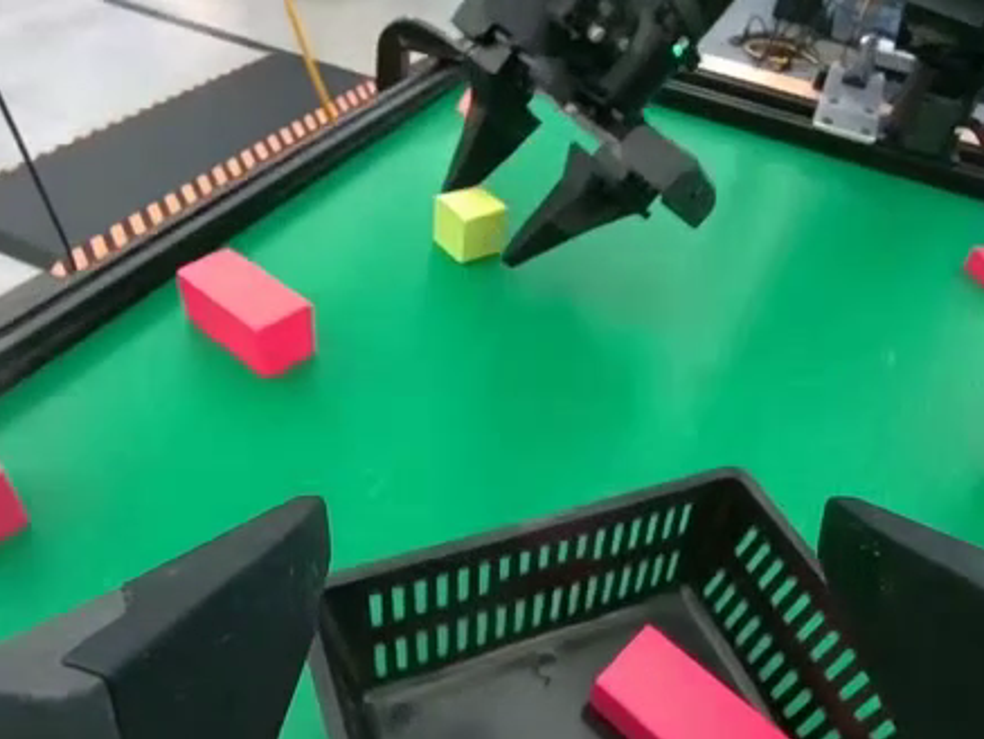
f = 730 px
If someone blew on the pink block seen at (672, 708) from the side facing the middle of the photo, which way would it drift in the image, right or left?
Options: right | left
right
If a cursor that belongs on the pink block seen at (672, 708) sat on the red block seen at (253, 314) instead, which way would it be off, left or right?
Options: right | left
left
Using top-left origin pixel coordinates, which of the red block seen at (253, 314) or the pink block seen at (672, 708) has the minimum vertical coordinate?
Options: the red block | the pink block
the red block
